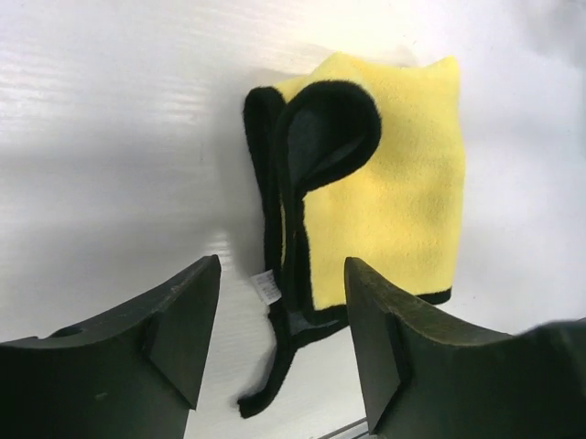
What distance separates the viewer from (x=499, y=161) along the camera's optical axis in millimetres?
301

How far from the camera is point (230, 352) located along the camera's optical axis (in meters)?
0.194

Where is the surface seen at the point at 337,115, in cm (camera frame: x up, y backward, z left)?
(4.7, -15.5, -1.8)

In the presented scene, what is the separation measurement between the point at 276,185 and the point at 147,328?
0.108 metres

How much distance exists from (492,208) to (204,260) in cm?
27.0

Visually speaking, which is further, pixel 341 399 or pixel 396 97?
pixel 341 399

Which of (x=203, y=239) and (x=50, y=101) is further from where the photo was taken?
(x=203, y=239)

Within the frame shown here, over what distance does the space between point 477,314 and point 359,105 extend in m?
0.266

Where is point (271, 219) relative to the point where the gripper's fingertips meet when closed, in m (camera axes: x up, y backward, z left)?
(0.019, -0.034, 0.006)

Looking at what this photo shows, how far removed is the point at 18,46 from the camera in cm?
12.4

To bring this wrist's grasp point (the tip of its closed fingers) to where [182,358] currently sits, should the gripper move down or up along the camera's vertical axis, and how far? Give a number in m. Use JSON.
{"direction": "down", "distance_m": 0.022}

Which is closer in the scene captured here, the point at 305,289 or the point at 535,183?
the point at 305,289

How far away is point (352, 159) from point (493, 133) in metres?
0.190

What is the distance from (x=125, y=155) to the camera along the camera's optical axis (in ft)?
0.486

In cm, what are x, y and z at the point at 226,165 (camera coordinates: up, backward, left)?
(2.8, -17.3, 3.3)

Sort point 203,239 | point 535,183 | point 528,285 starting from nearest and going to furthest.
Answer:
point 203,239, point 535,183, point 528,285

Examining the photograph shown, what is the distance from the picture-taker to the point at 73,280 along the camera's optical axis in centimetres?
14.7

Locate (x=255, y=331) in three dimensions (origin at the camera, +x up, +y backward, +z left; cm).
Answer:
(-6.0, -20.1, 2.2)

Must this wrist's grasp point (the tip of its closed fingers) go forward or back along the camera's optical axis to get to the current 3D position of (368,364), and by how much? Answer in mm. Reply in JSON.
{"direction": "back", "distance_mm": 42}

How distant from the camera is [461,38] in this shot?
0.247 m

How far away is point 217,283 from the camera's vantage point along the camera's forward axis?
0.479ft

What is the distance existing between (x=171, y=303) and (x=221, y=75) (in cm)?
11.2

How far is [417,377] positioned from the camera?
2.53 inches

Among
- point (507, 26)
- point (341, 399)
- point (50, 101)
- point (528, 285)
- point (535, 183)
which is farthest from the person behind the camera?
point (528, 285)

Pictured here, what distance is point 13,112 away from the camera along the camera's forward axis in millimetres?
126

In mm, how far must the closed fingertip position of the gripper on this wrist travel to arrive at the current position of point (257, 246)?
44

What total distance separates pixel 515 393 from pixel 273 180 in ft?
0.478
